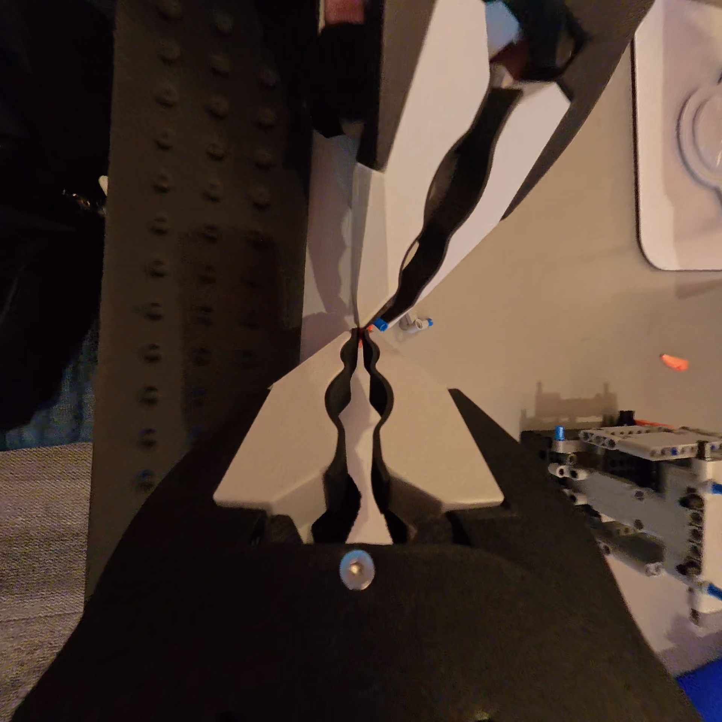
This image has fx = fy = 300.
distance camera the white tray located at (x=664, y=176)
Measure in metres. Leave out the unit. 0.256
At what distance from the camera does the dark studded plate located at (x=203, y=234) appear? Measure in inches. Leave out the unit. 6.2
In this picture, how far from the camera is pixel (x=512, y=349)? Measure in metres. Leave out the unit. 0.228
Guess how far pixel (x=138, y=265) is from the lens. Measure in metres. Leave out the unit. 0.151
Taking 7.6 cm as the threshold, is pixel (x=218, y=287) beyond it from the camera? Yep
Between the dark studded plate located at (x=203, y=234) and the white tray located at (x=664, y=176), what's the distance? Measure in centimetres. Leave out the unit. 36.4
